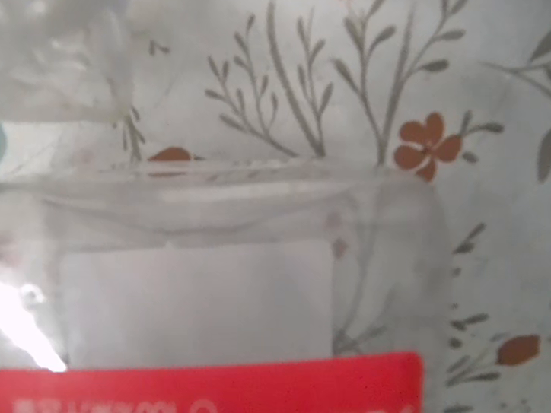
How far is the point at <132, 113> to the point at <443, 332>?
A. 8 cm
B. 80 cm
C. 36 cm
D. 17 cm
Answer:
A
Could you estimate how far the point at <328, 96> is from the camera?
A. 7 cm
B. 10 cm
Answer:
B
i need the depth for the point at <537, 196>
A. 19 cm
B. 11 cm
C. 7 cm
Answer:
B
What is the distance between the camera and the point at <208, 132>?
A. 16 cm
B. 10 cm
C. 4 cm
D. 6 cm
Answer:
B
